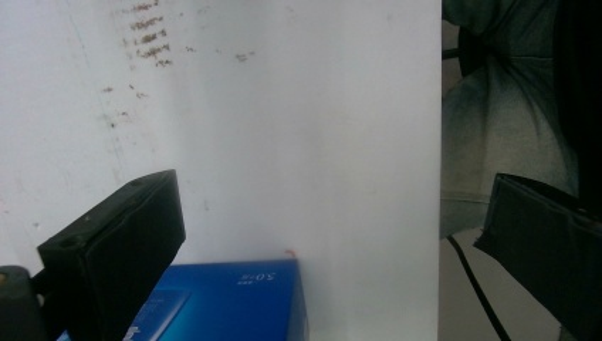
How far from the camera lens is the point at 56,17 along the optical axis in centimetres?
25.8

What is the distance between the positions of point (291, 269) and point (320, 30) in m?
0.214

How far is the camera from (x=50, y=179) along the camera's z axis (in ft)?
0.998

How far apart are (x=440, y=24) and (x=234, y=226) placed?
253mm

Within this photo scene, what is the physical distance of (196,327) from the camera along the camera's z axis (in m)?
0.233

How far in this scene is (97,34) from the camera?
260 millimetres

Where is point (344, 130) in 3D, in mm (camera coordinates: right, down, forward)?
(38, -36, 270)

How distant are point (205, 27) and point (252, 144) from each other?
0.104m

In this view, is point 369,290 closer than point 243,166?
No

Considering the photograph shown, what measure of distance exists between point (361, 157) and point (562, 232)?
8.35 inches

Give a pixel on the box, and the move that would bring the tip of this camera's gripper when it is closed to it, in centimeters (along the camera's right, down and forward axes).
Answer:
(234,299), offset (-6.6, 10.1, 14.7)

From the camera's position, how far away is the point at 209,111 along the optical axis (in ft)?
0.896

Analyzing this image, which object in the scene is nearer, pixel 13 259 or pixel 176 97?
pixel 176 97

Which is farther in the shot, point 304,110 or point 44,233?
point 44,233

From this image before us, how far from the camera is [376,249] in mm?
302

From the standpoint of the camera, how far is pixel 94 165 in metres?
0.296

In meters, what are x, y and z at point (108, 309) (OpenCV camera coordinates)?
(-0.039, 0.028, 0.061)

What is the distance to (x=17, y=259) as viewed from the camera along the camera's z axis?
1.103 feet
